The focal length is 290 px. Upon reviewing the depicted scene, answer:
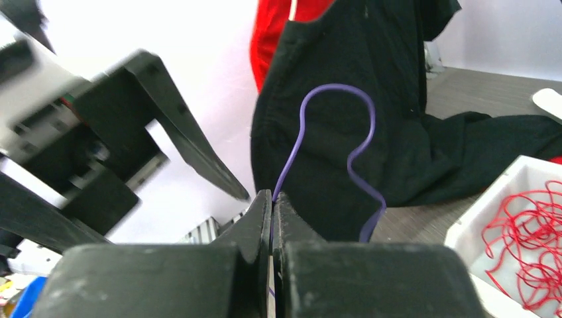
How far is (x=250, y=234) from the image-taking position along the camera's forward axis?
0.088 m

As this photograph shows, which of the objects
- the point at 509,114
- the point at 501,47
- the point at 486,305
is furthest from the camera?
the point at 501,47

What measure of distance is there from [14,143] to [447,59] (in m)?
0.845

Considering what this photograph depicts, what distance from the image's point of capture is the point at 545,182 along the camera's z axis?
0.339 metres

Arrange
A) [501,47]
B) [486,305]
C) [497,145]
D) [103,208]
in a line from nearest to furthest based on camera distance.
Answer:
[103,208]
[486,305]
[497,145]
[501,47]

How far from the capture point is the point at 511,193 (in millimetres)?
353

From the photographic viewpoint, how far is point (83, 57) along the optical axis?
55.0cm

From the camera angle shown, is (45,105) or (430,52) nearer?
(45,105)

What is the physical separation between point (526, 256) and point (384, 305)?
43.2 centimetres

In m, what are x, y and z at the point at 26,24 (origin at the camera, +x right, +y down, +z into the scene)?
(-0.117, -0.064, 0.132)

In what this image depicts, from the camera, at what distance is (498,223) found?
36.0 cm

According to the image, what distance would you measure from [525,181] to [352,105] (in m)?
0.234

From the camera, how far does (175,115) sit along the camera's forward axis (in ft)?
0.652

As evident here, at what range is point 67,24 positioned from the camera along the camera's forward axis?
52.2 cm

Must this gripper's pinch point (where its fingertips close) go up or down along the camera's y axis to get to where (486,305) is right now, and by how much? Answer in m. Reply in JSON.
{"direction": "down", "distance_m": 0.136}

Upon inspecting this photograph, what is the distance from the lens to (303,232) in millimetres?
89

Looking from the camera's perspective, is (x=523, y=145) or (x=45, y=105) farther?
(x=523, y=145)

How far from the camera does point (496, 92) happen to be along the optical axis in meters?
0.569

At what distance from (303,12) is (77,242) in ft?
0.974

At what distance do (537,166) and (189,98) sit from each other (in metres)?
0.614

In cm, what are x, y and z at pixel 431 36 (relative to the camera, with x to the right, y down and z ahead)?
(28.2, -23.2, 52.1)

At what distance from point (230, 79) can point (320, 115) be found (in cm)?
37.7

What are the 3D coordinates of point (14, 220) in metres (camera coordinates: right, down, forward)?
(-0.135, 0.030, 0.146)

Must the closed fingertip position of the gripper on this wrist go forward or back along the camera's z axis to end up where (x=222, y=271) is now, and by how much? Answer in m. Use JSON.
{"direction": "back", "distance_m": 0.116}

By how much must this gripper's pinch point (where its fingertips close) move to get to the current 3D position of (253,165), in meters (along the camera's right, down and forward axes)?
(-0.024, -0.014, 0.178)

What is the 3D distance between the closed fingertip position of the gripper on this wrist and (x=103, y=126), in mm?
120

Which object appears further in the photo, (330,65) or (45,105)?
(330,65)
